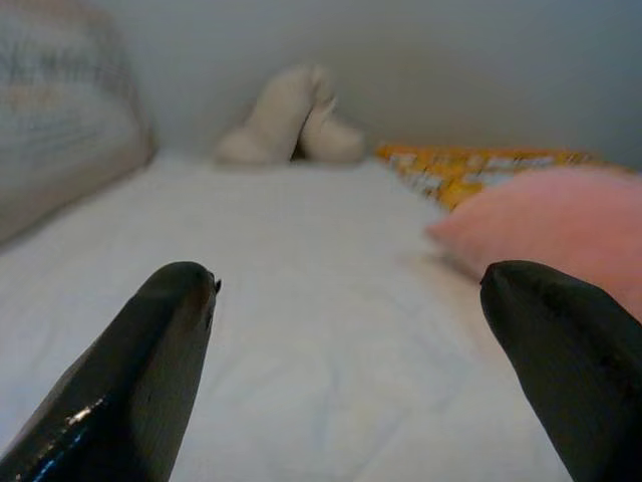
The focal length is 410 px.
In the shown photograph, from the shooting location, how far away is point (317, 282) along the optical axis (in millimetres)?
560

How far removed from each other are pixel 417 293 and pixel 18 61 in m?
0.846

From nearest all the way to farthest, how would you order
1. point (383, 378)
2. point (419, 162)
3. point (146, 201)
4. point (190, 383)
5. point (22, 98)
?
point (190, 383)
point (383, 378)
point (22, 98)
point (146, 201)
point (419, 162)

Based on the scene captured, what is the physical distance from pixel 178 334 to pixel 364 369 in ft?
1.161

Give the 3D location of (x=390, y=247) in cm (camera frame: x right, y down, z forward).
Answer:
(11.5, 1.7, 67.4)

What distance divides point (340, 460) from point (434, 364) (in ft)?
0.466

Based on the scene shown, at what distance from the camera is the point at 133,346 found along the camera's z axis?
64 millimetres

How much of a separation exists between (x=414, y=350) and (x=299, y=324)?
0.131 metres

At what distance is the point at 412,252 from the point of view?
0.652 meters

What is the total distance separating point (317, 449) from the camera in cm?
32.9

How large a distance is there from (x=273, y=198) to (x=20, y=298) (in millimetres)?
514

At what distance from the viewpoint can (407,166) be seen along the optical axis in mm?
1174

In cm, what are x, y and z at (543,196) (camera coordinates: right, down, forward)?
(27.0, -5.0, 49.2)

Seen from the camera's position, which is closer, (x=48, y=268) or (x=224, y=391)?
(x=224, y=391)

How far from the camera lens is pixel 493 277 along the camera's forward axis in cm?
10.0

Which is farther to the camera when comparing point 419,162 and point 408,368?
point 419,162

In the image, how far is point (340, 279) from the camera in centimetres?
57.0

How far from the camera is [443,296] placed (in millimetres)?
526

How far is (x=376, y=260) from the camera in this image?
62.9 centimetres

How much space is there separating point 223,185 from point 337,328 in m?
0.654

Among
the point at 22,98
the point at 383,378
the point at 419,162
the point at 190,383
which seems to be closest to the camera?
the point at 190,383

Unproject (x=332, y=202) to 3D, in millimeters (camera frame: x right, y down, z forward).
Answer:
(26, -77, 896)

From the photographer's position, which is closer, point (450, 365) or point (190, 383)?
point (190, 383)
